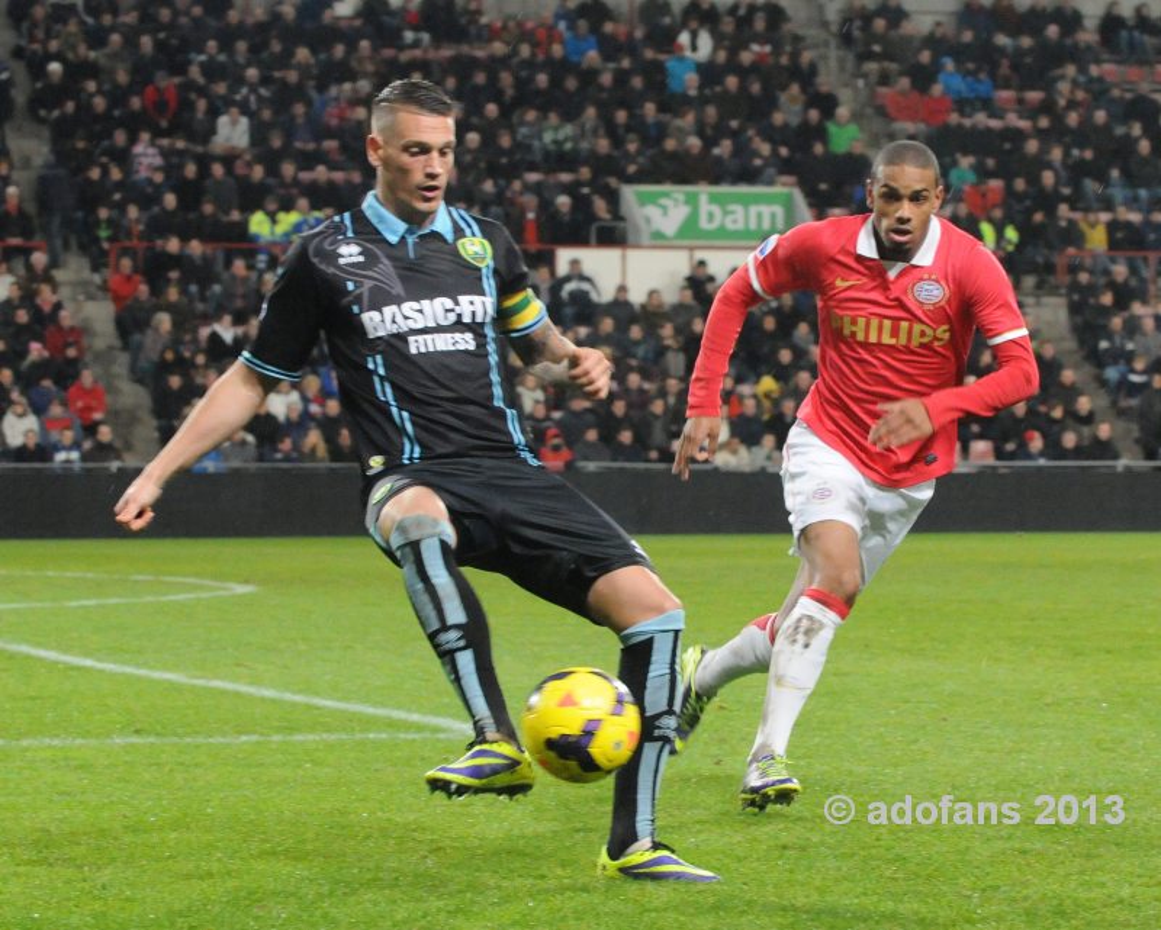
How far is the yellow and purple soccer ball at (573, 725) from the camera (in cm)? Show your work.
Edges: (520, 725), (641, 725)
Actual size ≈ 31.5 cm
Size in pixels = 641 - 520 = 121 px
Focal length ≈ 2000 px
Distance = focal length × actual size / size in pixels = 2000 × 31.5 / 121 = 520.7 cm
